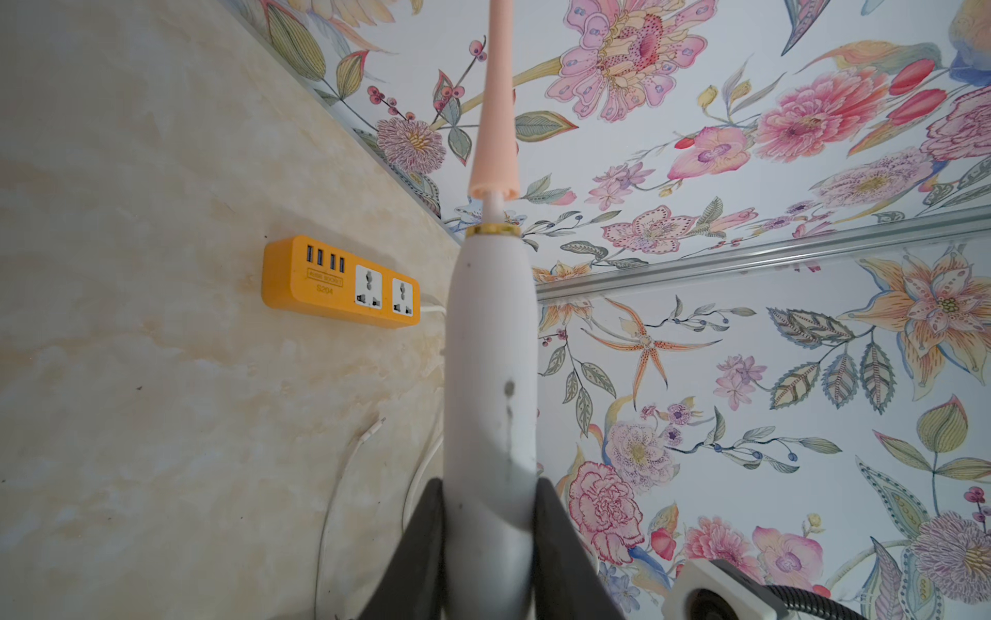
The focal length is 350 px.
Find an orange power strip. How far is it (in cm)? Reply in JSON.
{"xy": [318, 280], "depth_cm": 26.9}
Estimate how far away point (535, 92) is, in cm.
36.4
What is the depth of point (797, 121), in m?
0.405
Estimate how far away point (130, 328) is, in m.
0.188
